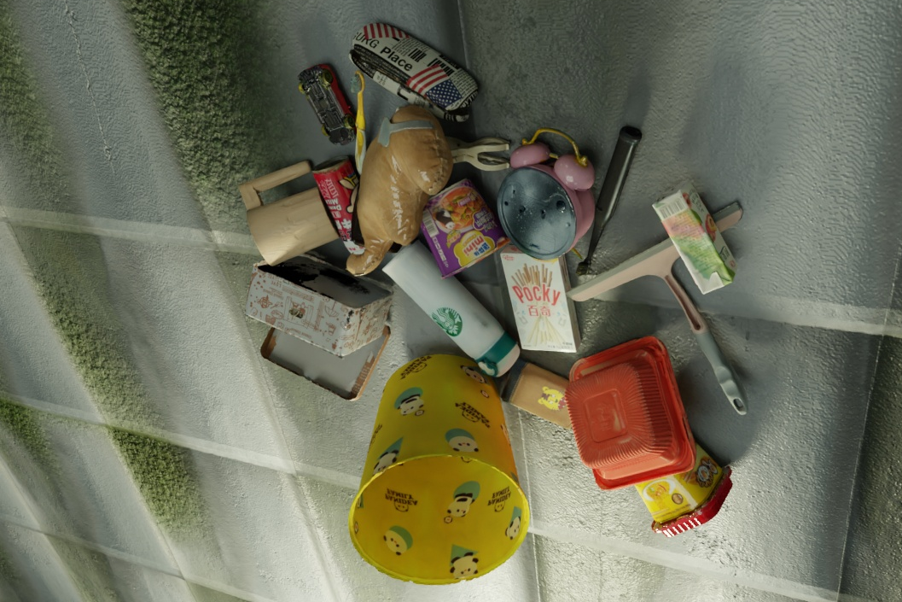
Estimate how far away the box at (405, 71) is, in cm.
93.2
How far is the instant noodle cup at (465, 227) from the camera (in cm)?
101.0
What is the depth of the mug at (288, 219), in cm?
110.0
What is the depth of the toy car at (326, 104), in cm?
102.6
